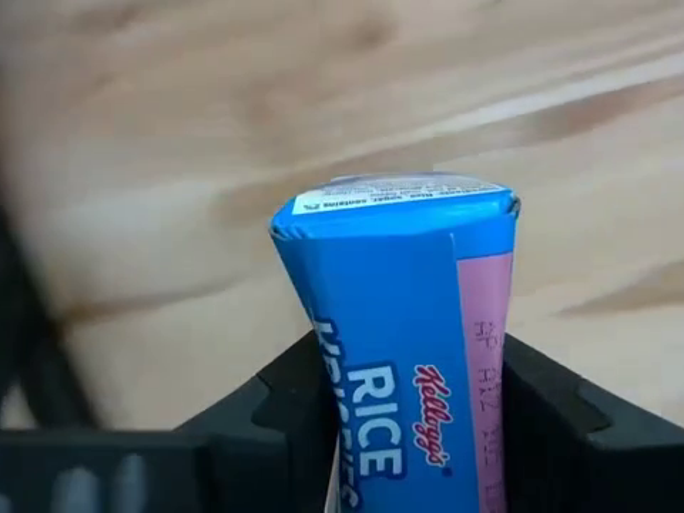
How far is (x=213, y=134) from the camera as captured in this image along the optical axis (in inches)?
8.36

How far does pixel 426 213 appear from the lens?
65 millimetres

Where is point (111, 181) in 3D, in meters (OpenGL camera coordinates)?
(-0.104, 0.034, -0.213)

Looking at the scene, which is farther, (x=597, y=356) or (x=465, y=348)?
(x=597, y=356)

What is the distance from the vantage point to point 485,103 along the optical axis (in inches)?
8.63

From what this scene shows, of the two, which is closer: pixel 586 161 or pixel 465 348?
pixel 465 348

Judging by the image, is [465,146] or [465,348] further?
[465,146]

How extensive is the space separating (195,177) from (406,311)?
173 millimetres

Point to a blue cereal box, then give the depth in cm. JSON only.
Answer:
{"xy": [399, 328], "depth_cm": 6.8}

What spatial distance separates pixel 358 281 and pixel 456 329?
0.02 m

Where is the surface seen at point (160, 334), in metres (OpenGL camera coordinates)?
(-0.089, -0.038, -0.232)

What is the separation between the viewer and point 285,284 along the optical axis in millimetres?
231

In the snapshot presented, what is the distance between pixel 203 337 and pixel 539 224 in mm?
181

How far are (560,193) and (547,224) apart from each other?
0.057 feet

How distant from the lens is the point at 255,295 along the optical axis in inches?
9.11

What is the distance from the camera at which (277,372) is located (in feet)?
0.25

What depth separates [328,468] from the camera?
8.3 centimetres

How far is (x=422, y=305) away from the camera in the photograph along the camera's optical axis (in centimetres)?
6.7
